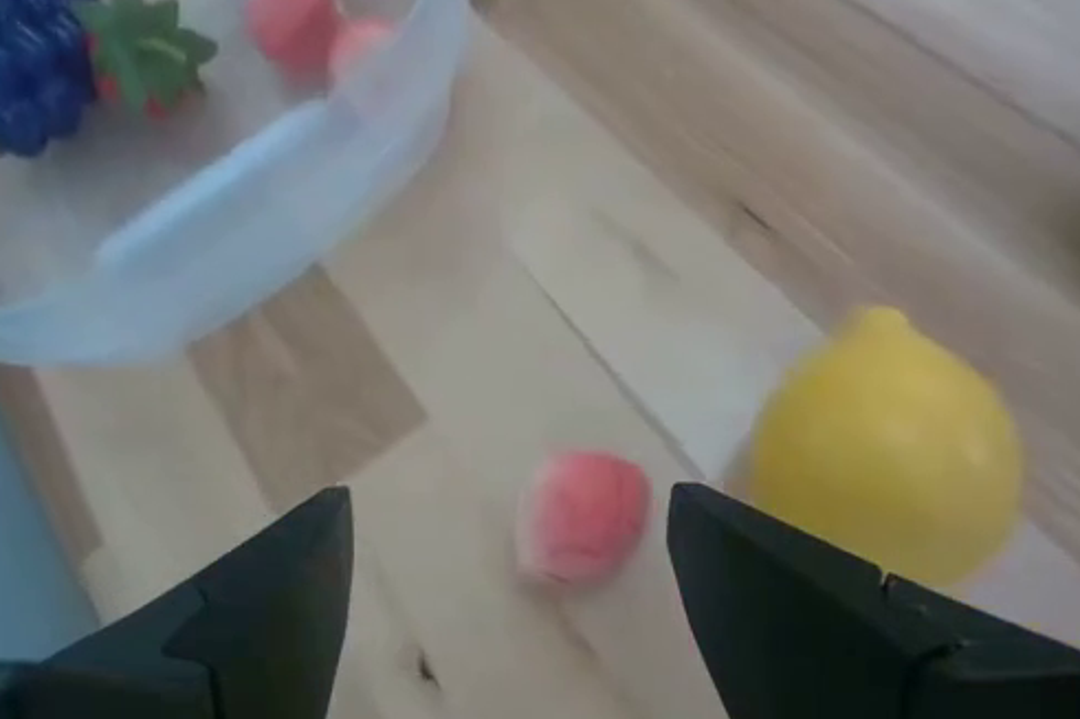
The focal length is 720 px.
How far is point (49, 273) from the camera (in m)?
0.223
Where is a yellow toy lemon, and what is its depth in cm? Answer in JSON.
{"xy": [885, 449], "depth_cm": 12.0}
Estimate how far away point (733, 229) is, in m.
0.182
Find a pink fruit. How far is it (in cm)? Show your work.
Pixel: (586, 502)
Opposite edges: (572, 582), (593, 454)
Span in pixels = √((593 − 572)² + (582 − 454)²) = 130 px
Actual span ≈ 2.6 cm
Depth = focal length × actual span ÷ span in pixels = 720 × 2.6 ÷ 130 = 14.4 cm
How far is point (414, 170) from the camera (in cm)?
20.5
